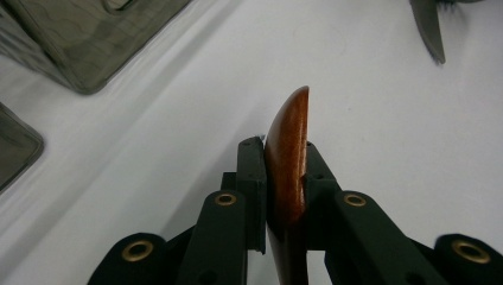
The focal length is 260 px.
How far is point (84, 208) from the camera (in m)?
0.123
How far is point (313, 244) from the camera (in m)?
0.075
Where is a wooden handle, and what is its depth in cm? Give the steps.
Location: (285, 143)
Edges: (269, 185), (303, 185)
Size in the image = 303 - 269 = 34 px
Real size ≈ 1.0 cm
Depth = focal length · real size / size in the image = 260 · 1.0 / 34 = 7.6 cm
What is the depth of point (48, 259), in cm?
11.2
